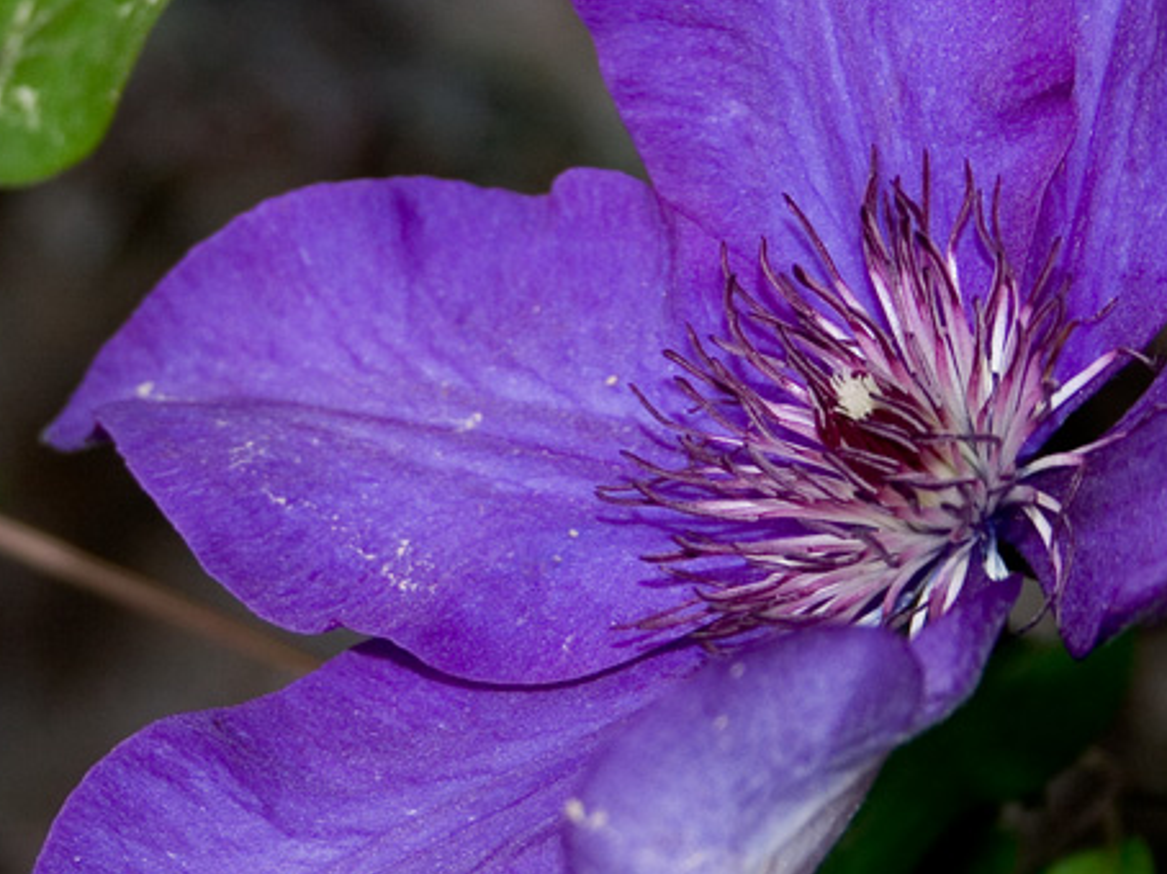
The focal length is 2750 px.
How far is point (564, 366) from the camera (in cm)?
21.1
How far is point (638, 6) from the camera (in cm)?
20.2
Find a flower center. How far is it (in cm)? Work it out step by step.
Pixel: (862, 430)
Endpoints: (677, 610), (1047, 276)
Apparent size = √((1047 − 677)² + (610 − 276)²) = 498 px
True size ≈ 3.8 cm
Depth = focal length × true size ÷ apparent size = 2750 × 3.8 ÷ 498 = 21.0 cm
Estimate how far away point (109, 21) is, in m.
0.235
